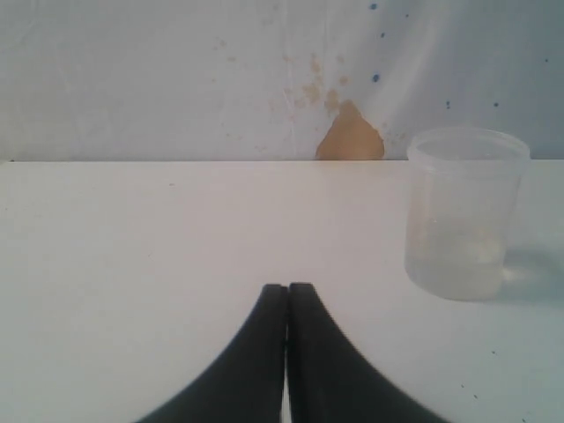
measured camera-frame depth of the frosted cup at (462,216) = 367 millimeters
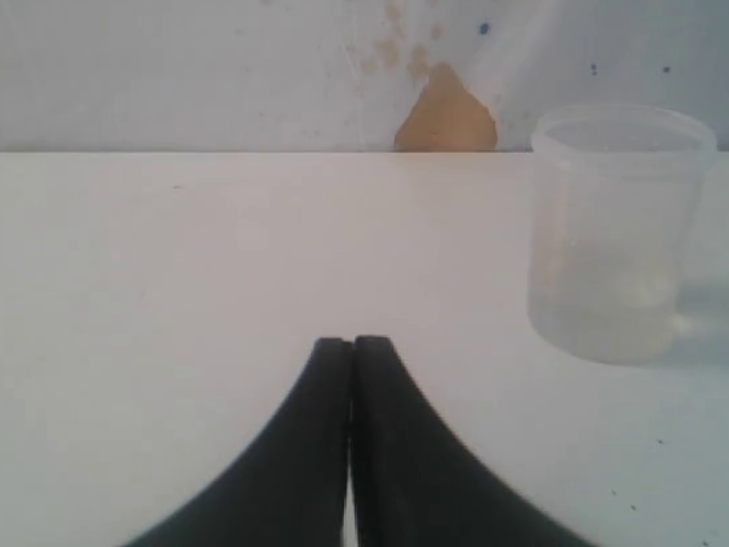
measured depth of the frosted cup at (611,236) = 368 millimeters
